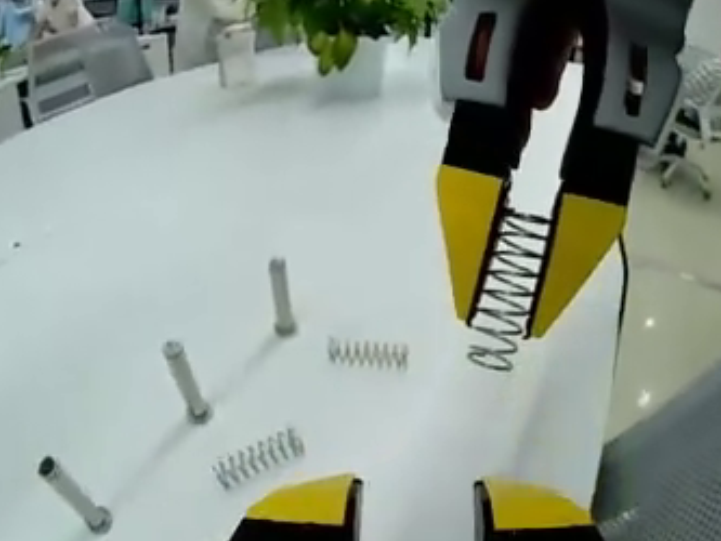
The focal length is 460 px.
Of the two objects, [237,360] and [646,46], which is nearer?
[646,46]

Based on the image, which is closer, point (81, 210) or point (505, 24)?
point (505, 24)

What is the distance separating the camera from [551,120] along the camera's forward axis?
788mm

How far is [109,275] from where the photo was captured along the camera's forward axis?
0.377 metres

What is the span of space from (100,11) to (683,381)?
580.1 centimetres

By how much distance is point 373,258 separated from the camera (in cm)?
39.7

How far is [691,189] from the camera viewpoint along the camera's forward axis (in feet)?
8.372

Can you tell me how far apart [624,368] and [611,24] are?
4.925ft

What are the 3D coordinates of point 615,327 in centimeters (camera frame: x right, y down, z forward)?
(19.8, 4.6, 31.7)

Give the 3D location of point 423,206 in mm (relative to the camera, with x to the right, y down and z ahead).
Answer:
(65, -68, 478)

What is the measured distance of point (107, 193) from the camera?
0.519 meters

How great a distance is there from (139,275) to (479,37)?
0.349m

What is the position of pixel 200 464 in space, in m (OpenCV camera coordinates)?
(-0.093, 0.107, 0.231)

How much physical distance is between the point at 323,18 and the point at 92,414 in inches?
28.09

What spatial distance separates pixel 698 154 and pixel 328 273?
422.4 cm

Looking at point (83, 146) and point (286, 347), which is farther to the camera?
point (83, 146)

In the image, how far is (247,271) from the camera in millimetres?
381

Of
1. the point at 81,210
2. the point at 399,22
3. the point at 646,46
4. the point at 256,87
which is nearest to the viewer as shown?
the point at 646,46

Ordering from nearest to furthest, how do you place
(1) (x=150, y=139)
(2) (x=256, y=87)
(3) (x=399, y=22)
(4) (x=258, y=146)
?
(4) (x=258, y=146) → (1) (x=150, y=139) → (3) (x=399, y=22) → (2) (x=256, y=87)

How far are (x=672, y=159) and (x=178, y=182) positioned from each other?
3.310 m

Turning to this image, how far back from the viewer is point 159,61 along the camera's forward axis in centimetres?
284.0

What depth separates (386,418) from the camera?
260 millimetres

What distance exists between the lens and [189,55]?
4.623 ft
